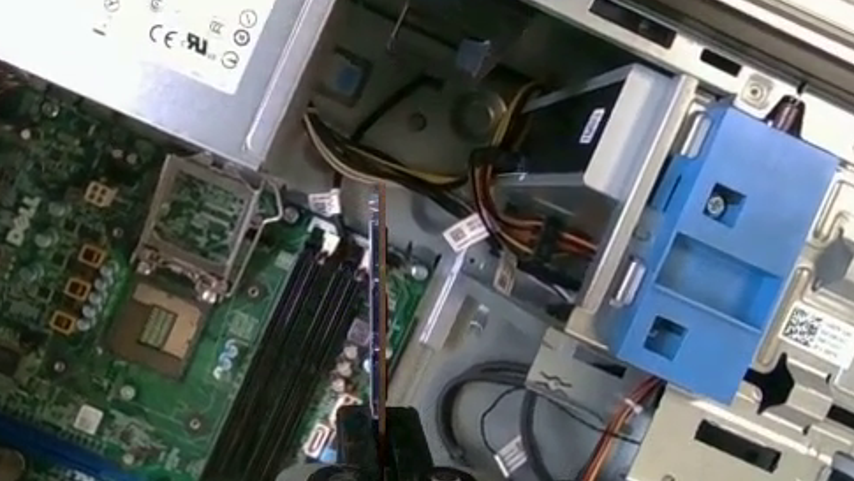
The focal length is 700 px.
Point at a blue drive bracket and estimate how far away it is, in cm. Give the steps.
Location: (703, 281)
Endpoints: (658, 375), (771, 129)
Size in pixels = sqrt((771 - 658)^2 + (375 - 129)^2) = 271 px
Actual size: about 8.1 cm
Depth = focal length * actual size / size in pixels = 700 * 8.1 / 271 = 20.9 cm
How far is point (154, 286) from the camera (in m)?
0.35
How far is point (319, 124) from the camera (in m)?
0.34
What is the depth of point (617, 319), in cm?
21.4
